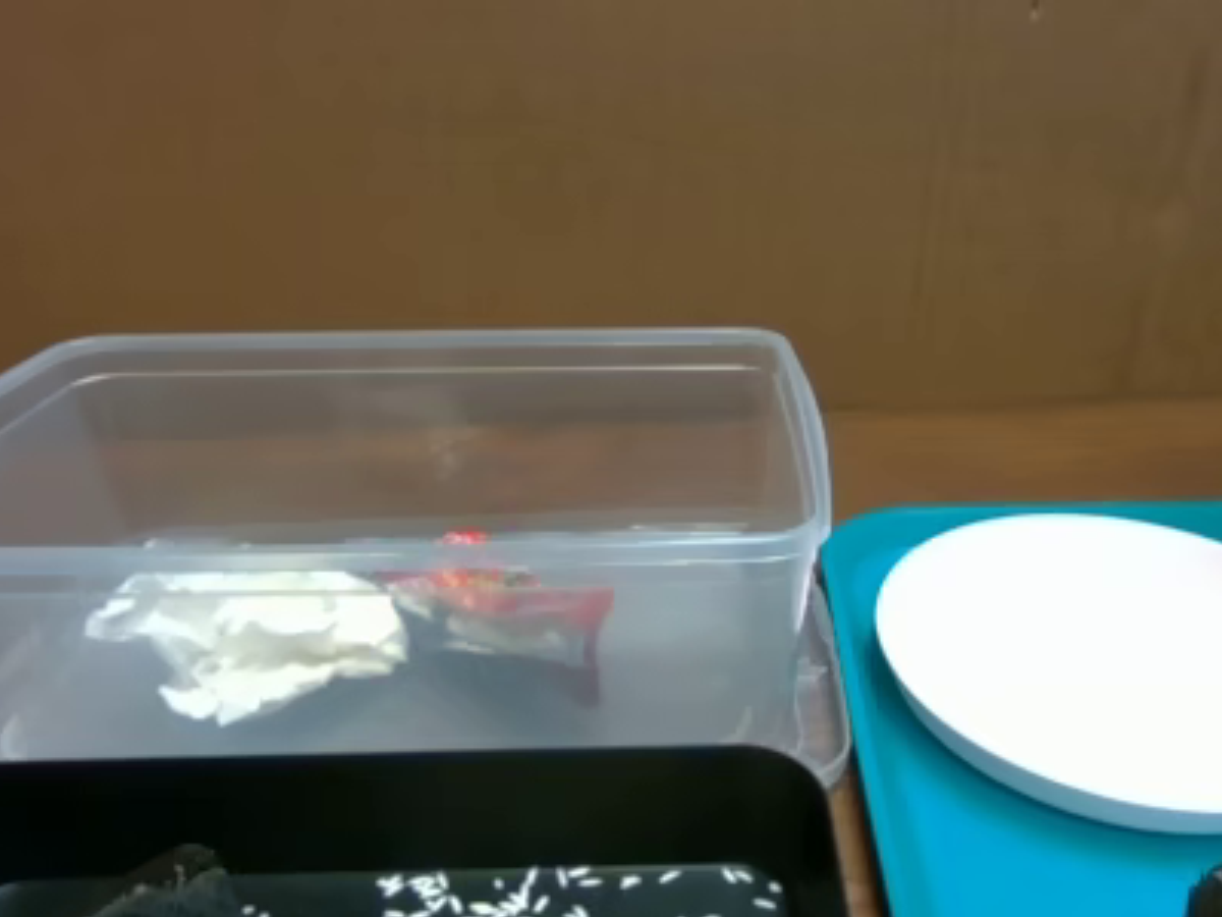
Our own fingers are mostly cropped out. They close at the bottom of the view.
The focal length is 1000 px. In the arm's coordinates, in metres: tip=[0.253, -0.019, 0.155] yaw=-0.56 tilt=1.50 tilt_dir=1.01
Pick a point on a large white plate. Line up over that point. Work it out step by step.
Large white plate: at (1156, 686)
Spot straight below the gripper: below the image
Offset right in the image: about 0.169 m
Offset up in the image: about 0.232 m
Image right, in the arm's axes = (cos(yaw), sin(yaw)) = (cos(-0.56), sin(-0.56)) = (0.847, -0.531)
Image up, in the arm's axes = (-sin(yaw), cos(yaw)) = (0.531, 0.847)
Move = offset right * image right + offset up * image up = 0.169 * (0.847, -0.531) + 0.232 * (0.531, 0.847) = (0.266, 0.107) m
New position = tip + move = (0.253, -0.019) + (0.266, 0.107) = (0.519, 0.088) m
Distance to move = sqrt(0.266^2 + 0.107^2) = 0.287 m
Lined up before the move (within 0.02 m)? 0.287 >= 0.02, so no
